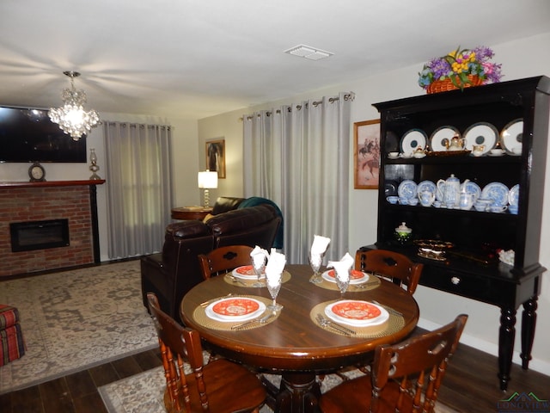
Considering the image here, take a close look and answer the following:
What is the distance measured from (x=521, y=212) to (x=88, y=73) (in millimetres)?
3639

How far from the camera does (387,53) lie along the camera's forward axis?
2787 mm

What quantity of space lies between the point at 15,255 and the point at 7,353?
2.89 metres

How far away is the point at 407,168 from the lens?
10.1 feet

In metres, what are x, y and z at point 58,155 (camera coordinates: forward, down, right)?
(5.21, -0.75, -3.17)

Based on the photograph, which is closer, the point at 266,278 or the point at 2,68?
the point at 266,278

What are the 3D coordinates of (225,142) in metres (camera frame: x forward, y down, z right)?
(5.78, -1.04, -0.80)

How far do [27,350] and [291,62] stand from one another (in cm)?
317

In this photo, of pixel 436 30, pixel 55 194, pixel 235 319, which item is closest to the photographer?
pixel 235 319

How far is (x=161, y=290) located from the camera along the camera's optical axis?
10.0 feet

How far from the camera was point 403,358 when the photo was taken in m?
1.12

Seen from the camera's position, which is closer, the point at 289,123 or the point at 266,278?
the point at 266,278

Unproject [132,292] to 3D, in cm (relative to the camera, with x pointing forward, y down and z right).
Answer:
(412, 100, -165)

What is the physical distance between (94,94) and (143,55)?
173cm

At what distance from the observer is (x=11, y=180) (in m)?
4.98

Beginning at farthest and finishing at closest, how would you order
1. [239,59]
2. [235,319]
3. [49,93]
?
[49,93] → [239,59] → [235,319]

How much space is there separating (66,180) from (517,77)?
5670 millimetres

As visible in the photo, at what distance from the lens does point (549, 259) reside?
2402 millimetres

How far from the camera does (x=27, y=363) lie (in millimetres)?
2621

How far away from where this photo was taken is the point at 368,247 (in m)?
2.94

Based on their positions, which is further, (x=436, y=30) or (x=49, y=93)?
(x=49, y=93)

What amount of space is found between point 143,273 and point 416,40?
120 inches

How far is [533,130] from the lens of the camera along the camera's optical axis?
212 cm
